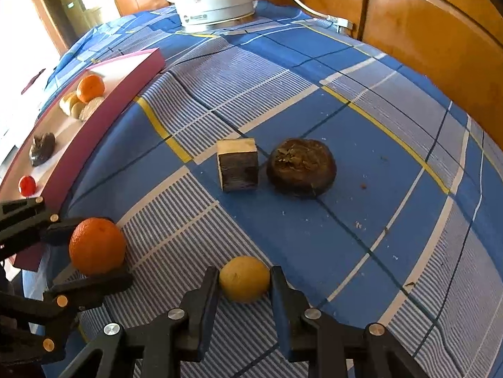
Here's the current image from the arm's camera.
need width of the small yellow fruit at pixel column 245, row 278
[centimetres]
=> I'd put it at 2.6 cm.
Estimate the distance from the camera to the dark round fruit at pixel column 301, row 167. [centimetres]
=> 12.5 cm, roughly.
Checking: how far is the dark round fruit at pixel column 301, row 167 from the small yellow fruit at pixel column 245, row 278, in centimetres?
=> It's about 7.2 cm.
